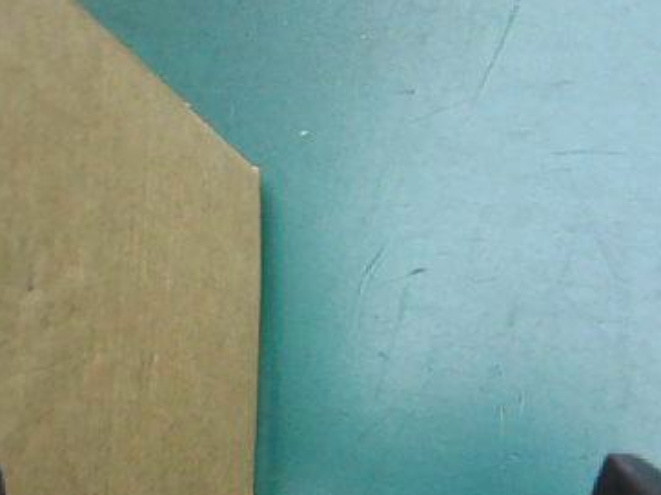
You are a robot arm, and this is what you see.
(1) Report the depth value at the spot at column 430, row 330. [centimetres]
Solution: It's 26.2cm away.
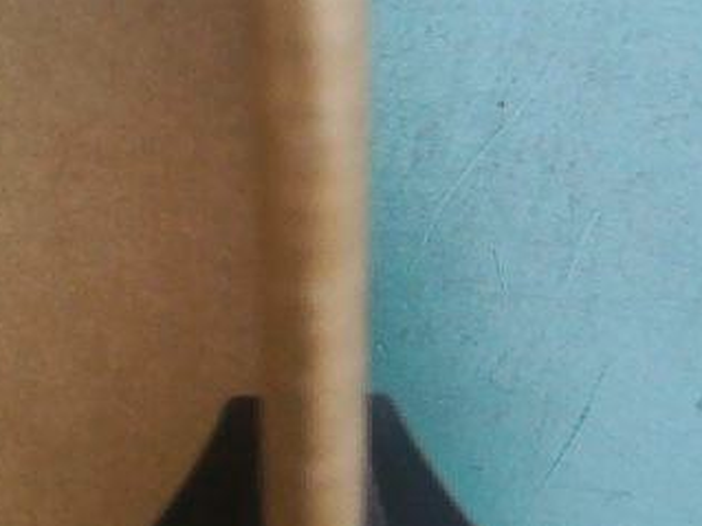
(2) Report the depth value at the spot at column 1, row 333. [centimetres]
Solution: It's 16.1cm away.
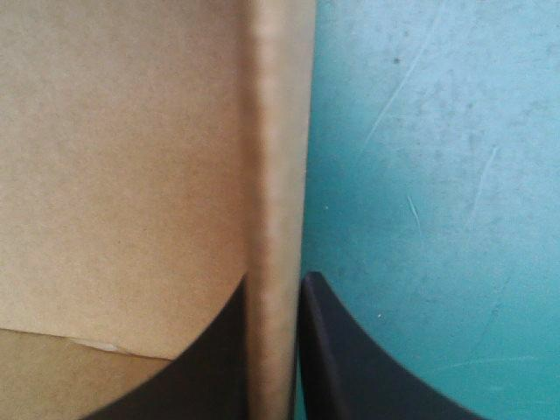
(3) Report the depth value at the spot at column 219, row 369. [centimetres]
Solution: It's 7.3cm away.
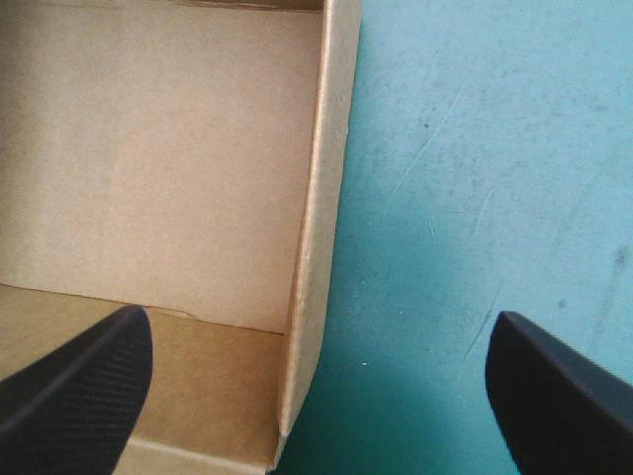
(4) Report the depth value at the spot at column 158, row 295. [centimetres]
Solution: It's 28.4cm away.
